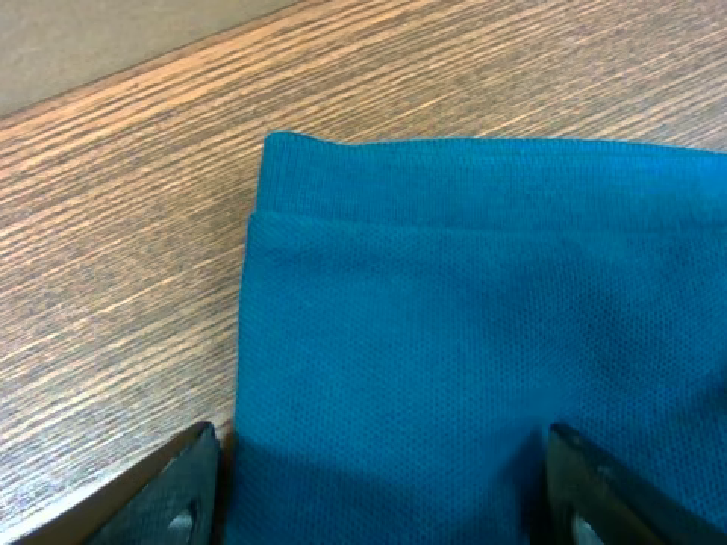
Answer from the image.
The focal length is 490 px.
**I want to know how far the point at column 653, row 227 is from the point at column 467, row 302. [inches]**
About 2.0 inches, straight-line.

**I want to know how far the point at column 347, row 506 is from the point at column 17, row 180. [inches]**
About 4.4 inches, straight-line.

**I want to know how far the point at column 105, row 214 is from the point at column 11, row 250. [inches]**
About 0.9 inches, straight-line.

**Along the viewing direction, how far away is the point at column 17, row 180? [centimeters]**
Approximately 12.6 centimeters.

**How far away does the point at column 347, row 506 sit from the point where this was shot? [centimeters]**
Approximately 9.5 centimeters.

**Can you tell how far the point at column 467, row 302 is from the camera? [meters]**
Approximately 0.109 meters.

